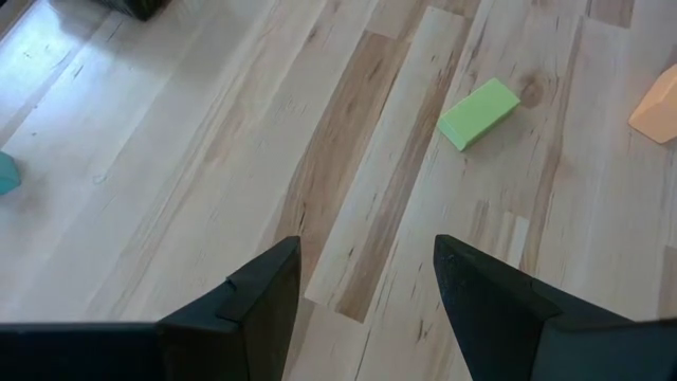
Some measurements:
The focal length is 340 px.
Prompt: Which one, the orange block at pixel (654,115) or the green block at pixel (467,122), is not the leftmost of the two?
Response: The orange block

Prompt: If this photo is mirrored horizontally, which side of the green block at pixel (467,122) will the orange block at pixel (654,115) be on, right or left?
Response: Left

